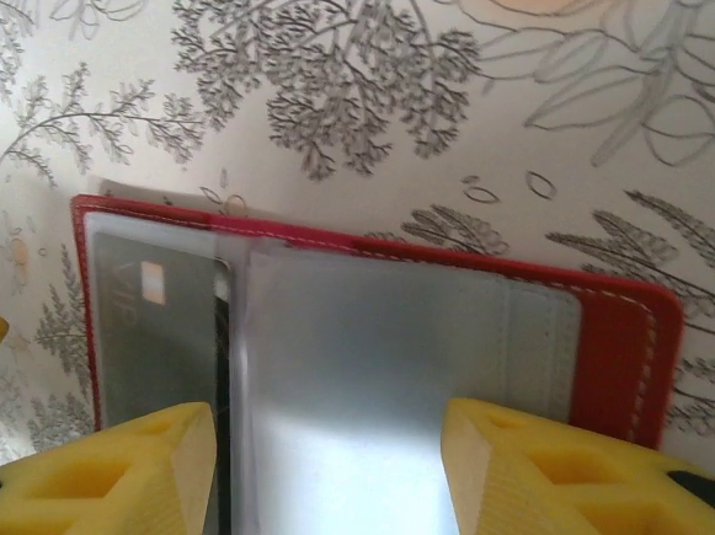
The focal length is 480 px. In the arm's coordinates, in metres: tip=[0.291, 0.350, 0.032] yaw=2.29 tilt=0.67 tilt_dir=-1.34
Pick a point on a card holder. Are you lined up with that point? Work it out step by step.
Card holder: at (617, 338)
Spot straight below the gripper: (363, 396)
Error right in the picture ≈ 0.046 m
Error up in the picture ≈ 0.021 m
Picture right, in the arm's axes = (cos(yaw), sin(yaw)) = (cos(2.29), sin(2.29)) = (-0.659, 0.752)
Picture up, in the arm's axes = (-sin(yaw), cos(yaw)) = (-0.752, -0.659)
Move = error right × picture right + error up × picture up = 0.046 × (-0.659, 0.752) + 0.021 × (-0.752, -0.659) = (-0.046, 0.021) m
Goal = tip + move = (0.291, 0.350) + (-0.046, 0.021) = (0.245, 0.371) m
Distance to move = √((-0.046)² + 0.021²) = 0.051 m
Lined up (within 0.02 m)? 0.051 ≥ 0.02, so no
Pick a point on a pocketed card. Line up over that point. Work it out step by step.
Pocketed card: at (156, 326)
Spot straight below the gripper: (363, 396)
Error right in the picture ≈ -0.065 m
Error up in the picture ≈ 0.006 m
Picture right, in the arm's axes = (cos(yaw), sin(yaw)) = (cos(2.29), sin(2.29)) = (-0.659, 0.752)
Picture up, in the arm's axes = (-sin(yaw), cos(yaw)) = (-0.752, -0.659)
Move = error right × picture right + error up × picture up = -0.065 × (-0.659, 0.752) + 0.006 × (-0.752, -0.659) = (0.038, -0.053) m
Goal = tip + move = (0.291, 0.350) + (0.038, -0.053) = (0.329, 0.297) m
Distance to move = √(0.038² + (-0.053)²) = 0.065 m
Lined up before the move (within 0.02 m)? 0.065 ≥ 0.02, so no
